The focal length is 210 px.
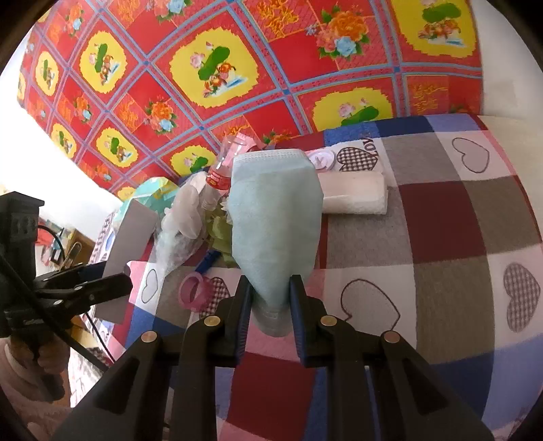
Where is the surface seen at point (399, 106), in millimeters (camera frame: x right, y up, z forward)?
(168, 160, 203)

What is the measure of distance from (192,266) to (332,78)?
0.293 m

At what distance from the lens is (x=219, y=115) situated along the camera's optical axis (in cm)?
27.2

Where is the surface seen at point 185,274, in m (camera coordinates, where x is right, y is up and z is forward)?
(-0.110, -0.060, 0.246)

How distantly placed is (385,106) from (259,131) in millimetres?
187

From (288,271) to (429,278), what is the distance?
10.9cm

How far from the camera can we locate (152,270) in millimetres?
290

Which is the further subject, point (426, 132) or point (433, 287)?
point (426, 132)

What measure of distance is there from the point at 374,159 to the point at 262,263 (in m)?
0.171

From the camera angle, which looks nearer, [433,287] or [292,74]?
[433,287]

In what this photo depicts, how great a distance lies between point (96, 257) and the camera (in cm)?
49.0

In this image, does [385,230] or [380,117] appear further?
[380,117]

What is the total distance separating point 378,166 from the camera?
0.624ft

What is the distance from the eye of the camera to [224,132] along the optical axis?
0.301 m

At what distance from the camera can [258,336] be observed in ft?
0.531

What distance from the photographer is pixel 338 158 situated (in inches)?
8.72

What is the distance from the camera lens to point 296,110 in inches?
9.88

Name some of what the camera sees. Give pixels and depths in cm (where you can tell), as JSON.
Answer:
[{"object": "clear bag", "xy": [183, 217]}, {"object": "pink ring", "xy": [195, 291]}, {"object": "checked cloth", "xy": [441, 237], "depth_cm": 12.8}, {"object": "pale blue face mask", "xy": [275, 217], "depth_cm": 11.5}, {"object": "crushed plastic bottle", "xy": [223, 169], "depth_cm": 22.1}]
